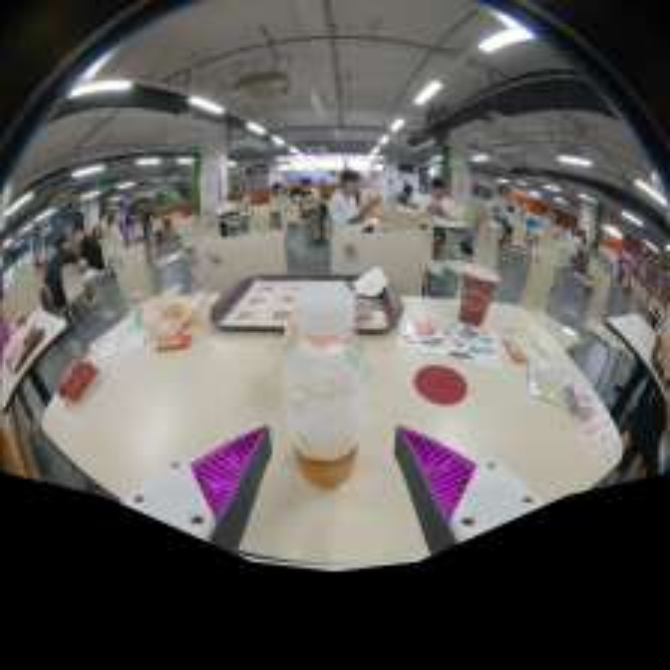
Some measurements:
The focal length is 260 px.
lens-to-pixel [506, 189] distance ... 537cm
depth at pixel [411, 130] ... 545cm
distance pixel [506, 189] to pixel [441, 267] ... 644cm
